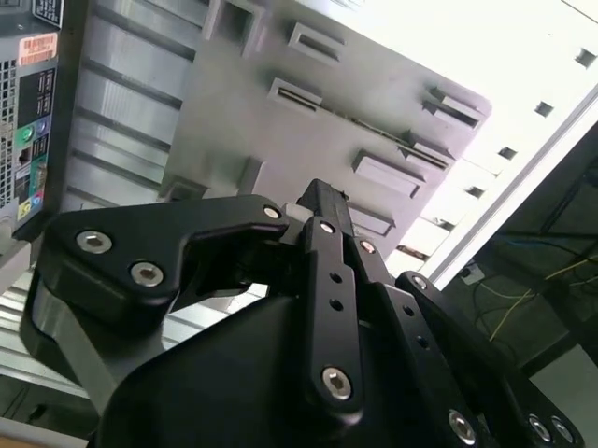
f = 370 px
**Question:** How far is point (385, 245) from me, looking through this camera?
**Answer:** Around 13.5 in.

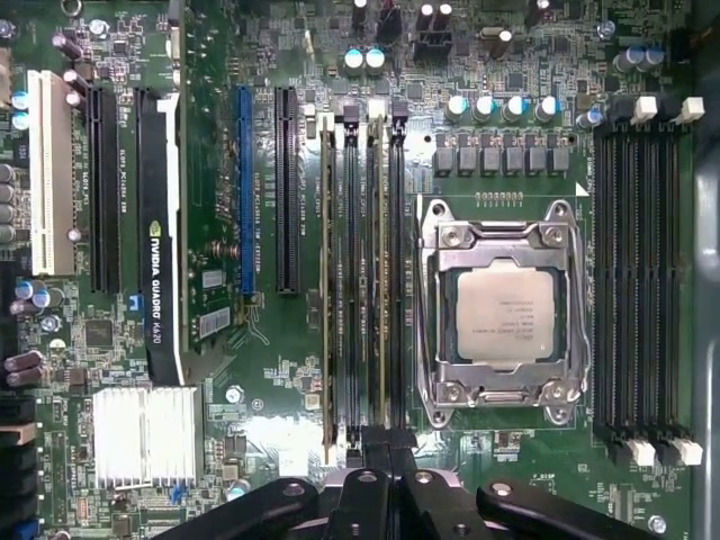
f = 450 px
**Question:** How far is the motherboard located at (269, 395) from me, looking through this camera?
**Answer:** Around 8.0 in.

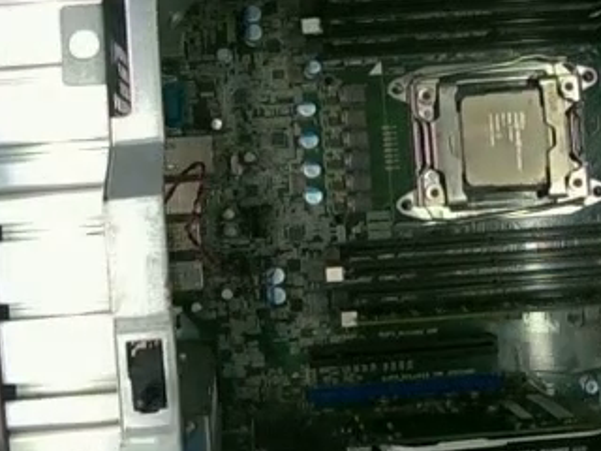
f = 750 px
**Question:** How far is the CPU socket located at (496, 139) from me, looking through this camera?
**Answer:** Around 14.1 in.

